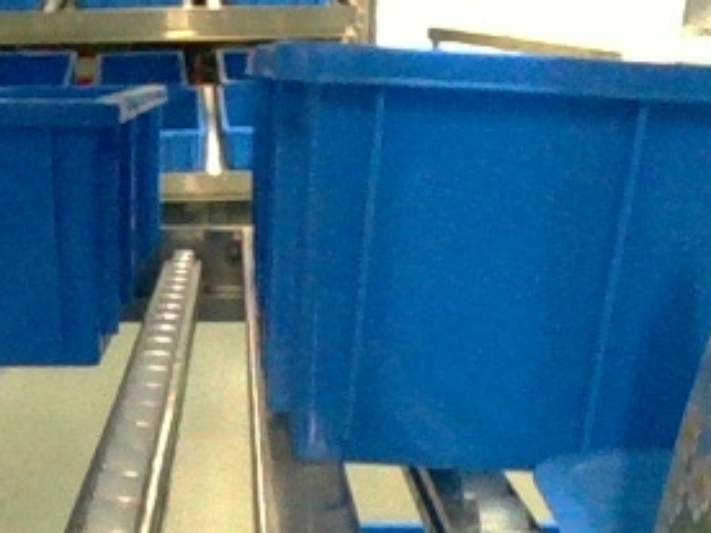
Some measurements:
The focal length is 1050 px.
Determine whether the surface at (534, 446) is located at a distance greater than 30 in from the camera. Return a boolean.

false

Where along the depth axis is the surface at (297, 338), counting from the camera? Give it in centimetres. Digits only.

43.3

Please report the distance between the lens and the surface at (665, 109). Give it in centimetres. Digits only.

41.6

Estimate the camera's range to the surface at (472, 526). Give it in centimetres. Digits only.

46.3

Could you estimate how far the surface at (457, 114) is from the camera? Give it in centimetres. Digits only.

40.7

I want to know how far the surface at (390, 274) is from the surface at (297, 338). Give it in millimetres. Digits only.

48

